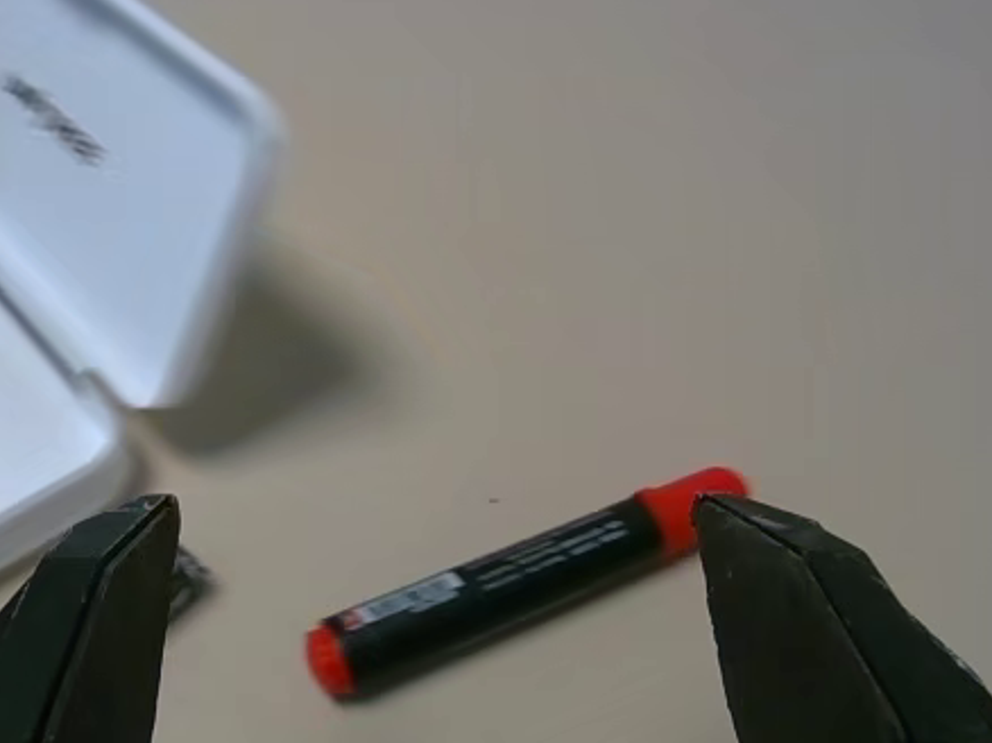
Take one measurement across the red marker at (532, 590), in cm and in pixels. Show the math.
True size ~ 1.9 cm
Endpoints: (513, 544), (544, 617)
Size in the image = sqrt((544 - 513)**2 + (617 - 544)**2) = 79 px
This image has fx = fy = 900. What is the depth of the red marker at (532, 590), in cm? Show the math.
Depth = focal length * true size / size in the image = 900 * 1.9 / 79 = 21.6 cm
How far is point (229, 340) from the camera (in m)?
0.270
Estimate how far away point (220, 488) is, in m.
0.238
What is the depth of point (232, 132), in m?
0.214
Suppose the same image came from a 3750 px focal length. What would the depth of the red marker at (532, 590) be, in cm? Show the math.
Depth = focal length * true size / size in the image = 3750 * 1.9 / 79 = 90.2 cm
